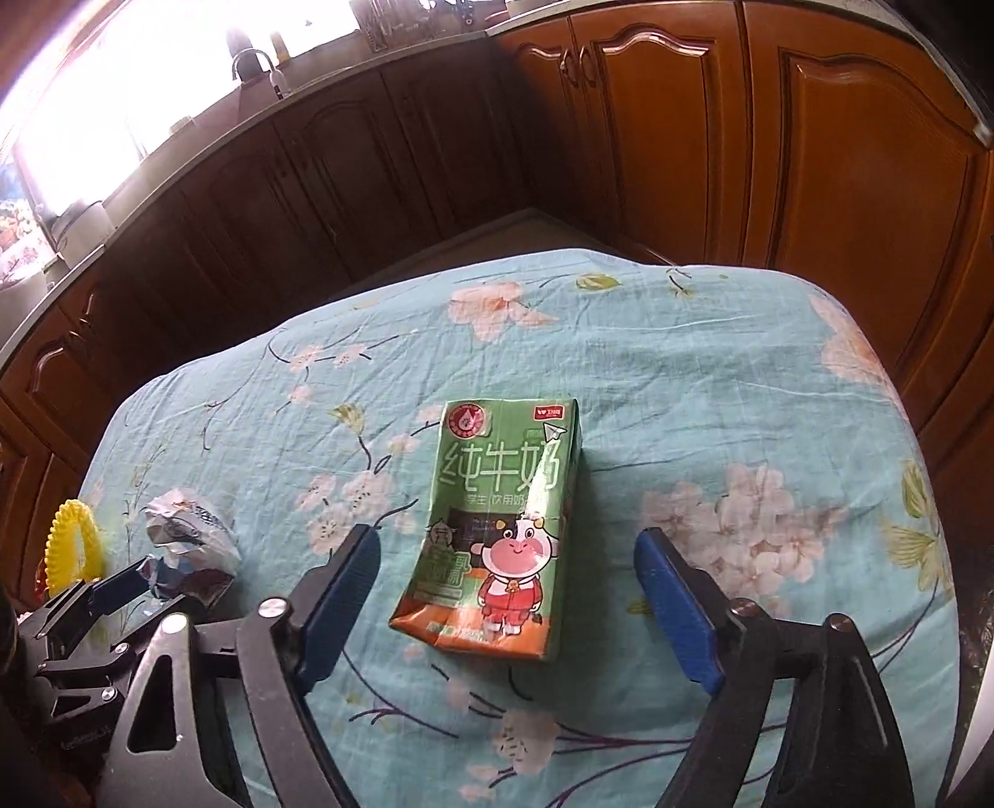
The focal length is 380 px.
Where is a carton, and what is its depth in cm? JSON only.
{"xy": [484, 590], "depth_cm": 9.2}
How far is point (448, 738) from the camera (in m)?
0.09
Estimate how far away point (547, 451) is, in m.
0.11
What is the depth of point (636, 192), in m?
0.69
